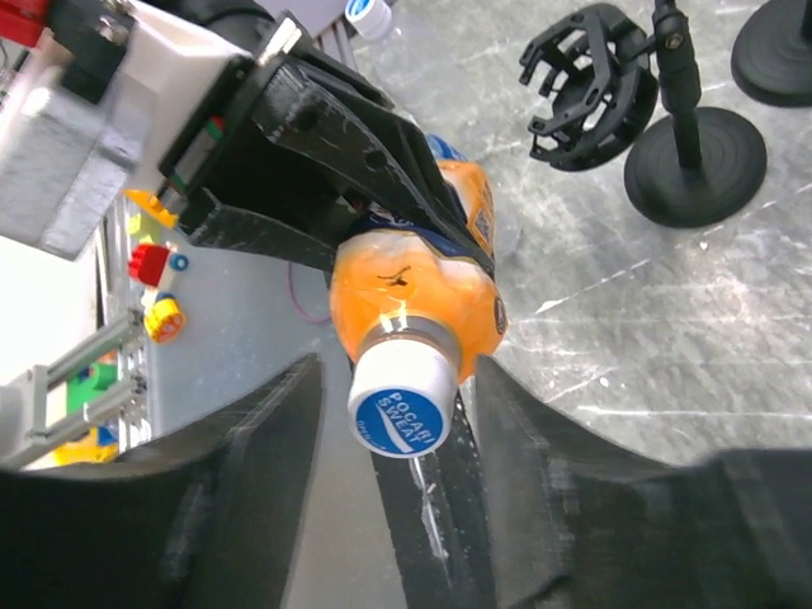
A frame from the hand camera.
[request] Answer up or down. In the frame, which way is the blue label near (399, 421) from the little orange plastic bottle?
[reply] down
[request] How must the blue label near (399, 421) translate in the camera frame (left/right, up/down, forward/back) to arrive where the cap near (404, 381) is? Give it in millimetres.
[reply] 1 to the right, 12 up, 4 back
